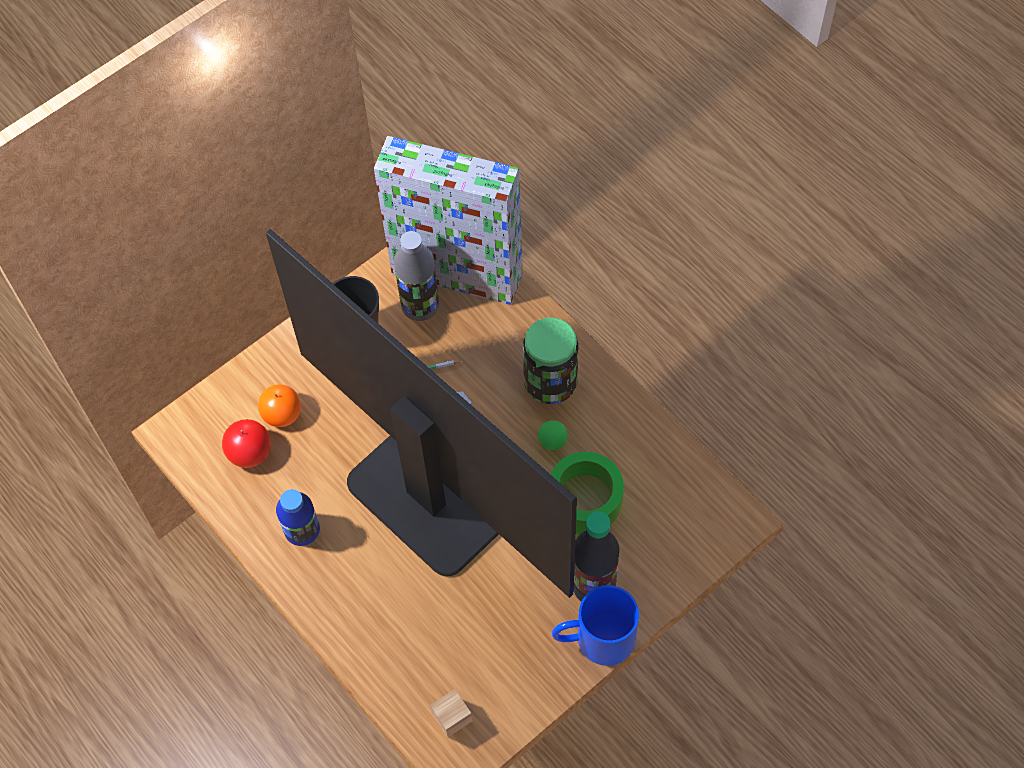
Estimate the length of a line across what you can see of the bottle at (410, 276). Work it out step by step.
True span ≈ 5.8 cm
Endpoints: (396, 278), (435, 273)
Span in the image = √((435 - 396)² + (278 - 273)²) = 39 px
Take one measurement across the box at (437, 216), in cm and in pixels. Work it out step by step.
True span ≈ 20.7 cm
Endpoints: (380, 202), (520, 238)
Span in the image = √((520 - 380)² + (238 - 202)²) = 145 px
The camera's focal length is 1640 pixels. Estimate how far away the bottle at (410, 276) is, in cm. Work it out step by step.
Depth = focal length · true span / span in the image = 1640 · 5.8 / 39 = 243.9 cm
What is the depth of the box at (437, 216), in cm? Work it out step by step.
Depth = focal length · true span / span in the image = 1640 · 20.7 / 145 = 234.1 cm
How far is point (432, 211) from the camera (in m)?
2.30
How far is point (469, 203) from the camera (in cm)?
225.5
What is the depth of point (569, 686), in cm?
220.5
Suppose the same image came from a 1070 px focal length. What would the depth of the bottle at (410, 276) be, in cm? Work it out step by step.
Depth = focal length · true span / span in the image = 1070 · 5.8 / 39 = 159.1 cm
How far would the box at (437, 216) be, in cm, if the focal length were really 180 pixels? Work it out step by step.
Depth = focal length · true span / span in the image = 180 · 20.7 / 145 = 25.7 cm
